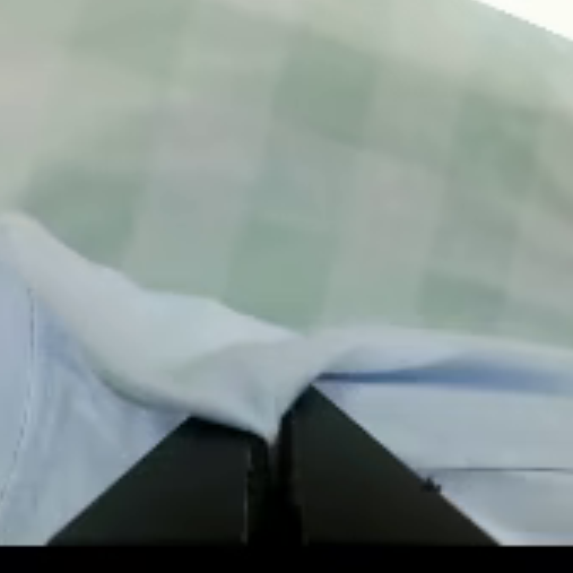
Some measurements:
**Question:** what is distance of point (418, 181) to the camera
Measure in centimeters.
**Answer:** approximately 31.8 centimeters

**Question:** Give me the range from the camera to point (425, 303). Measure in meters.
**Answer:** approximately 0.319 meters

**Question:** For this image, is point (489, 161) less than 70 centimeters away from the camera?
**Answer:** yep

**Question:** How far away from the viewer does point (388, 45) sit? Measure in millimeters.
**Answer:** approximately 314 millimeters

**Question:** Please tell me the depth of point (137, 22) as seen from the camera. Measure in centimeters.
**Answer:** approximately 28.8 centimeters

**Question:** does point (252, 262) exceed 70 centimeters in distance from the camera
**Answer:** nope

